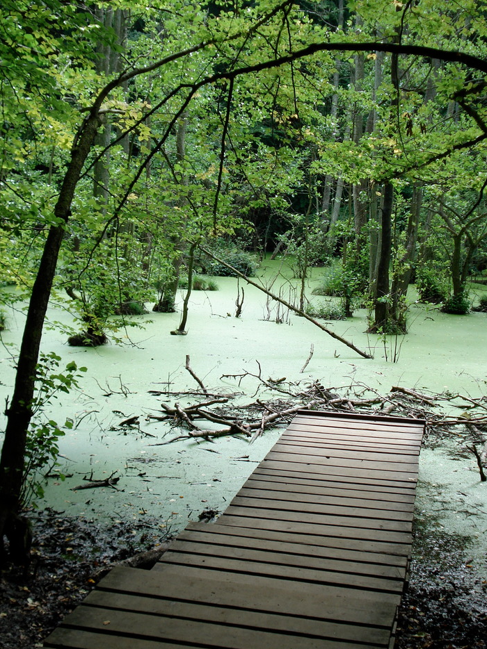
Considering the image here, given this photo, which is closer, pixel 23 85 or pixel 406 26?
pixel 23 85

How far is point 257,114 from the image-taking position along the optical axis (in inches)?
171

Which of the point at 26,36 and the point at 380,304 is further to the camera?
the point at 380,304

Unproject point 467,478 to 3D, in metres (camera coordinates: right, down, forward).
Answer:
(1.44, 0.99, 3.69)

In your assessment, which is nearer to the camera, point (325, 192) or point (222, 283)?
point (222, 283)

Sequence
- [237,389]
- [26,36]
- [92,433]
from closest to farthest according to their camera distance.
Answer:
[26,36] < [92,433] < [237,389]

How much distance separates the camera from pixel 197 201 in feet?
13.5

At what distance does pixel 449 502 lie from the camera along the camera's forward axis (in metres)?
3.36

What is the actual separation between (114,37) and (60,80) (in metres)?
0.78

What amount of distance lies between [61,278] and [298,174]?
3.57 metres

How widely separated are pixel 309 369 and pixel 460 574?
12.3ft

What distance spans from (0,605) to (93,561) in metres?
0.47

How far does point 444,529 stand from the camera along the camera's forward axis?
303cm

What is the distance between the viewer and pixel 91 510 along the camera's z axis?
3.08m

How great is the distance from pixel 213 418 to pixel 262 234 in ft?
50.1

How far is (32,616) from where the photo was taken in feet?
7.29

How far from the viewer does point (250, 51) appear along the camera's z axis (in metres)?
3.35

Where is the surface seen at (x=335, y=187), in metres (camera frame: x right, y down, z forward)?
(3.07, -4.57, 19.01)

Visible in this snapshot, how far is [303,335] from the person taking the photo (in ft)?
27.8

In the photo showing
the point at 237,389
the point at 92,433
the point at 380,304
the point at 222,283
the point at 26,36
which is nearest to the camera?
the point at 26,36

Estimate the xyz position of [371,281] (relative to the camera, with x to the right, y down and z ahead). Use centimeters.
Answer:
(224, -75, 999)

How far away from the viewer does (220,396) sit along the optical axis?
5081 millimetres

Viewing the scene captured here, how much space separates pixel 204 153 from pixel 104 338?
11.5 feet
